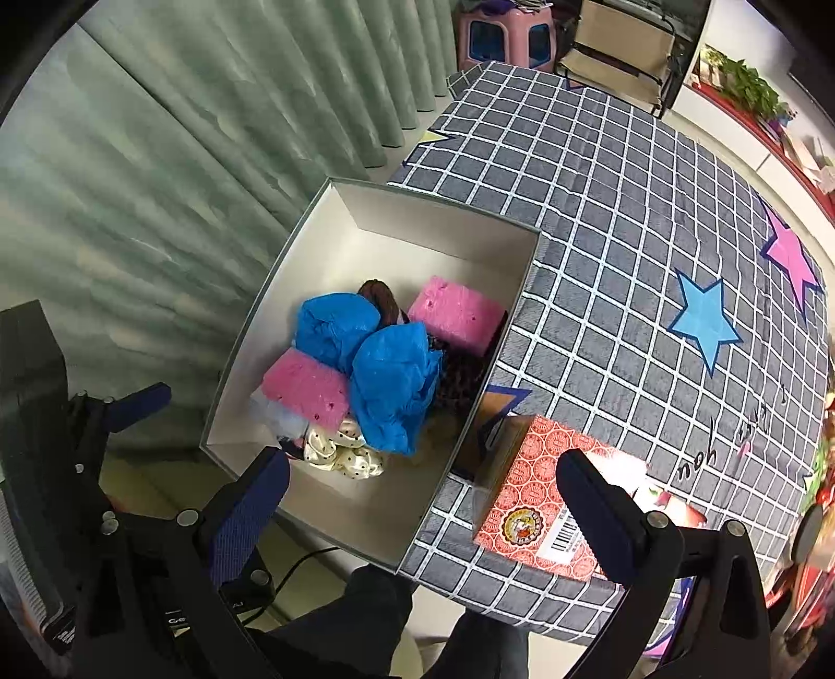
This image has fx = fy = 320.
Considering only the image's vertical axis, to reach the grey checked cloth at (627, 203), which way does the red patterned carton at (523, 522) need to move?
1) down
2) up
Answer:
2
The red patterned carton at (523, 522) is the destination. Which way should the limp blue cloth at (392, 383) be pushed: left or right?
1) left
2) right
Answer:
2
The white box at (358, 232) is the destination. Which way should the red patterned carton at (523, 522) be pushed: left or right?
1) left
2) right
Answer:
1
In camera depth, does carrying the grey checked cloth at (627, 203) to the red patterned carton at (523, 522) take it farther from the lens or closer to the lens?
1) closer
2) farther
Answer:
1
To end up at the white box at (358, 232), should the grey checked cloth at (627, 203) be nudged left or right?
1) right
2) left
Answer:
2
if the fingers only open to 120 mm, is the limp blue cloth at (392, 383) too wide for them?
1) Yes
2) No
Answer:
2
